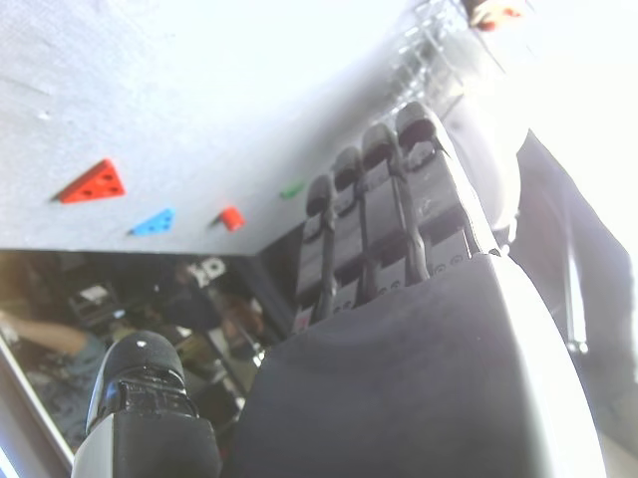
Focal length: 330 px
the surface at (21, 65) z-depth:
162 millimeters
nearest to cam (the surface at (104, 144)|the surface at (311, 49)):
the surface at (104, 144)
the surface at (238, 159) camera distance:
399 millimeters
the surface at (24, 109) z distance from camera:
183 millimeters
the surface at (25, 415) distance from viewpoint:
419 millimeters
